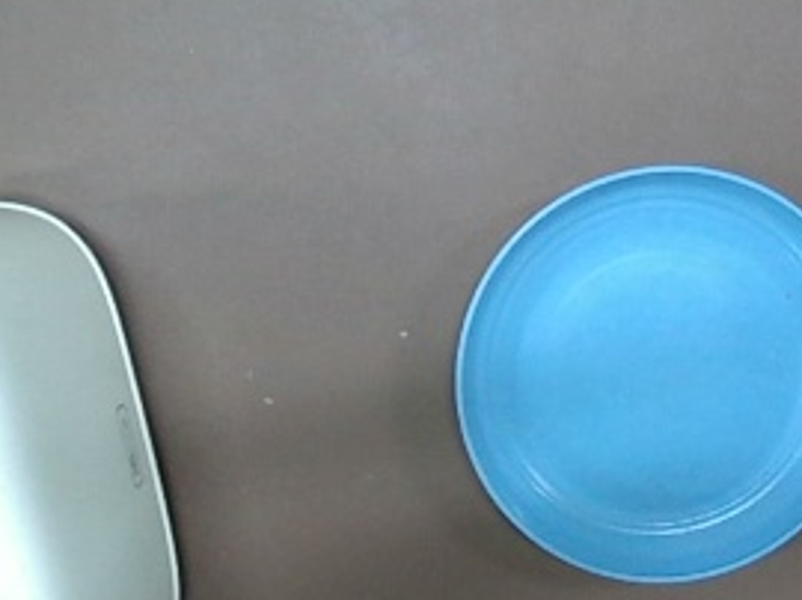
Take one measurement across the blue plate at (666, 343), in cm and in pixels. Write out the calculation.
True span ~ 19.8 cm
Edge pixels: (665, 167), (665, 580)
Span in pixels = 580 - 167 = 413 px
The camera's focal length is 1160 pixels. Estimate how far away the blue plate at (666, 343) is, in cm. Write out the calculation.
Distance = focal length * true span / span in pixels = 1160 * 19.8 / 413 = 55.6 cm
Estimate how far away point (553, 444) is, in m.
0.559
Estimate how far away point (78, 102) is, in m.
0.522
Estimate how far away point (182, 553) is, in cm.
56.6
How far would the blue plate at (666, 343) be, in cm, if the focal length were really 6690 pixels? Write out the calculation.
Distance = focal length * true span / span in pixels = 6690 * 19.8 / 413 = 320.7 cm
